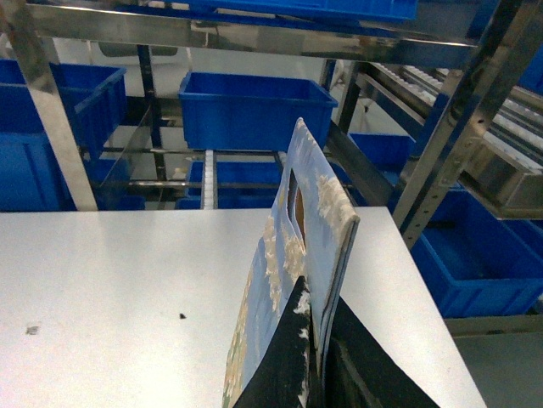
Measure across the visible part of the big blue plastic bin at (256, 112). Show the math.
Actual size ≈ 44.0 cm
Edge pixels: (182, 109), (330, 116)
Size in pixels = √((330 − 182)² + (116 − 109)²) = 148 px
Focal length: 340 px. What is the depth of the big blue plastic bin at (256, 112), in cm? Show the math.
Distance = focal length × actual size / size in pixels = 340 × 44.0 / 148 = 101.1 cm
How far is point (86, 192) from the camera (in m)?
0.611
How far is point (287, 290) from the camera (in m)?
0.123
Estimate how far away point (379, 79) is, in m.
1.134
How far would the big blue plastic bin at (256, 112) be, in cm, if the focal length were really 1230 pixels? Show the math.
Distance = focal length × actual size / size in pixels = 1230 × 44.0 / 148 = 365.7 cm
